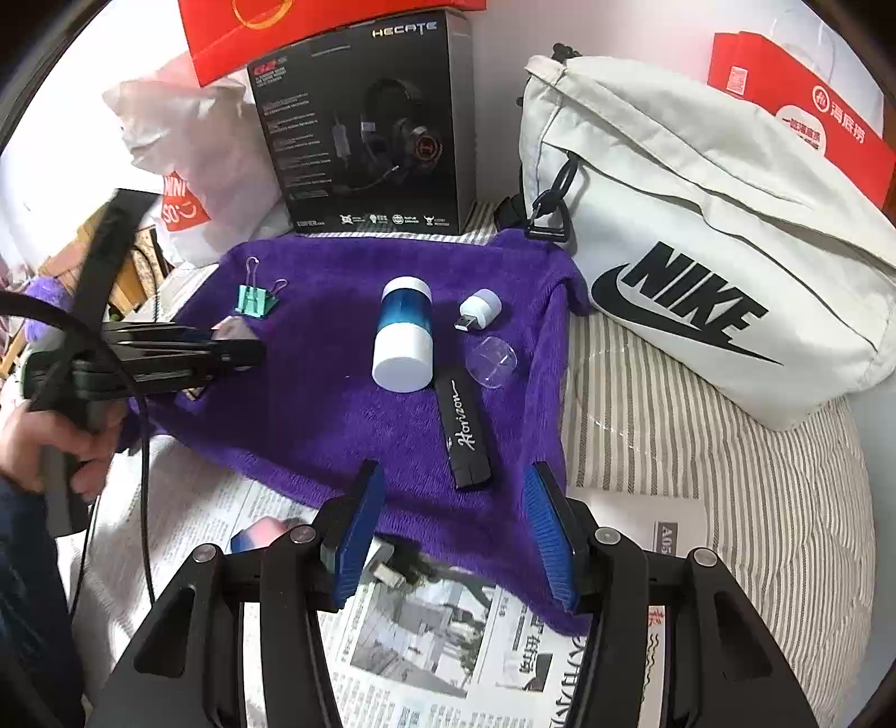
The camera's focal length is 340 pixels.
which is smaller irl, the small white USB plug near 479,308 or the blue-and-white bottle
Options: the small white USB plug | the blue-and-white bottle
-> the small white USB plug
To get to the black headset box near 364,124, does the white Nike bag near 700,269 need to travel up or down in the frame?
Options: down | up
-> up
Thinking about the white charger plug near 390,576, would the black headset box near 364,124 need to go farther away from the camera or closer to the camera to end up in the same spot?
Options: closer | farther
-> closer
Is the white charger plug near 390,576 positioned on the right or on the left of the white Nike bag near 700,269, as seen in the image?
Options: left | right
-> left
Across the image, toward the white Nike bag near 700,269, which way does the black headset box near 364,124 need to go? Left or right?
Options: right | left
-> right
